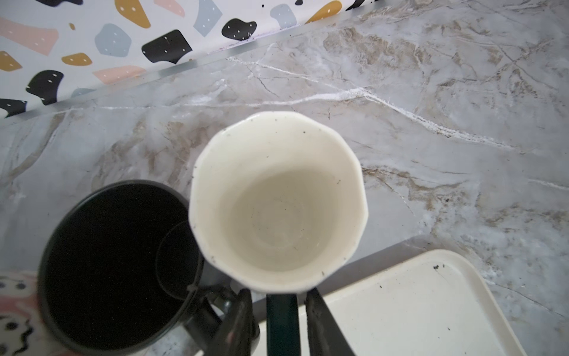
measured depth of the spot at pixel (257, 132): 11.0 centimetres.
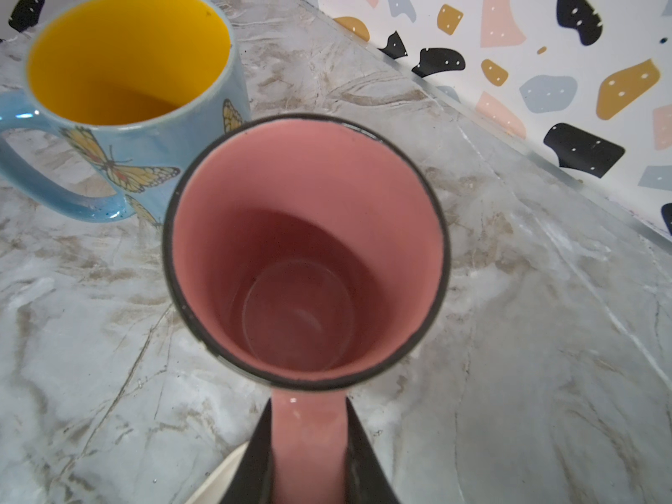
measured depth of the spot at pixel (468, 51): 27.7 centimetres.
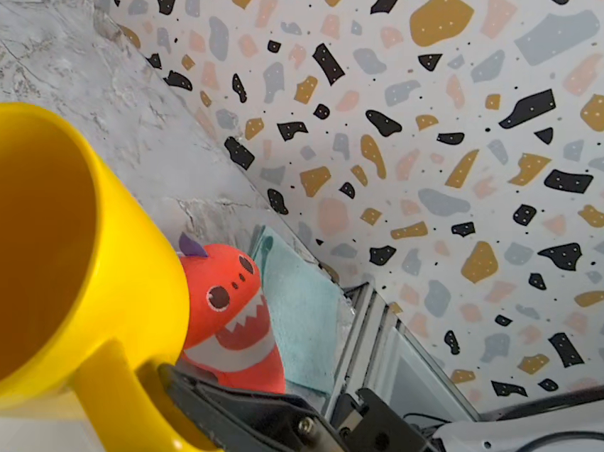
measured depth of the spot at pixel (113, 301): 11.2 centimetres.
